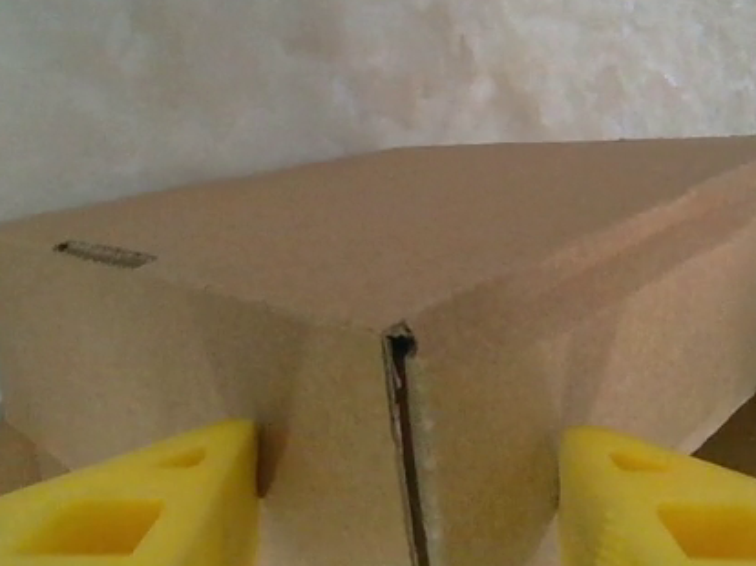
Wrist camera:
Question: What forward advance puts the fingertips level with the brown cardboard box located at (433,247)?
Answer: 0.023 metres

